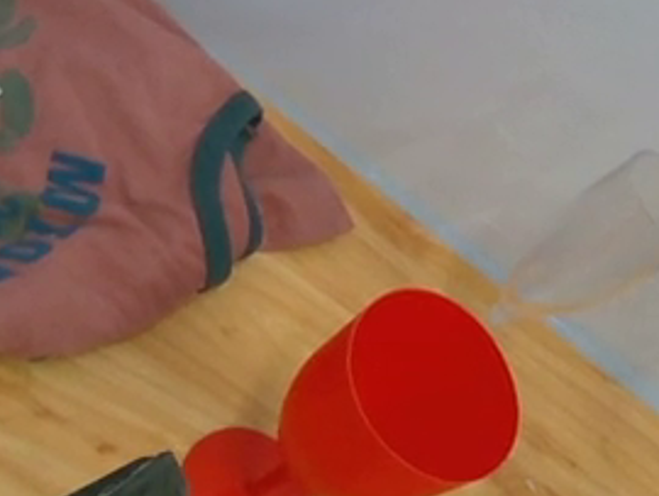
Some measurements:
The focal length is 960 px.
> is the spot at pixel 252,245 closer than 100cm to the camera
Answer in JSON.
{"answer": true}
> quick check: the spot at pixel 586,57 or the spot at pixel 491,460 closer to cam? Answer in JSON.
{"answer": "spot at pixel 491,460"}
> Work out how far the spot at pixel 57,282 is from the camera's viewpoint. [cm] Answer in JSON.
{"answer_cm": 45.5}
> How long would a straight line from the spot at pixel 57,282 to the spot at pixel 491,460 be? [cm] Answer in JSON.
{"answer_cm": 21.5}
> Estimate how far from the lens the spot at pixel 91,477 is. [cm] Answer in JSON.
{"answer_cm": 45.7}
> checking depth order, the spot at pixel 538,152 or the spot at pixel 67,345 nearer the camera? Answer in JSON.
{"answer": "spot at pixel 67,345"}
